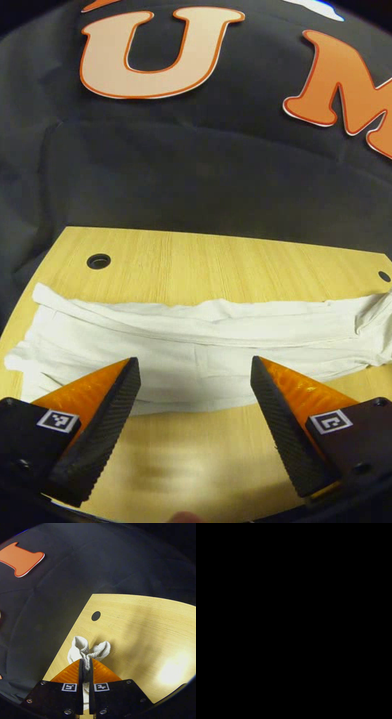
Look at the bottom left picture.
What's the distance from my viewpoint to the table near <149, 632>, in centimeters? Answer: I'd say 22.0 centimeters.
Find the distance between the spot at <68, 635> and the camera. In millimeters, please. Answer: 467 millimeters, roughly.
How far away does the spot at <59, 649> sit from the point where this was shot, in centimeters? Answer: 45.2 centimeters from the camera.
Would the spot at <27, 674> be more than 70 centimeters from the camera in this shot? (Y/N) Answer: N
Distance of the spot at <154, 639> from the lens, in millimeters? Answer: About 198 millimeters from the camera.
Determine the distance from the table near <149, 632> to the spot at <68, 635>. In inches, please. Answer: Roughly 16.0 inches in a straight line.
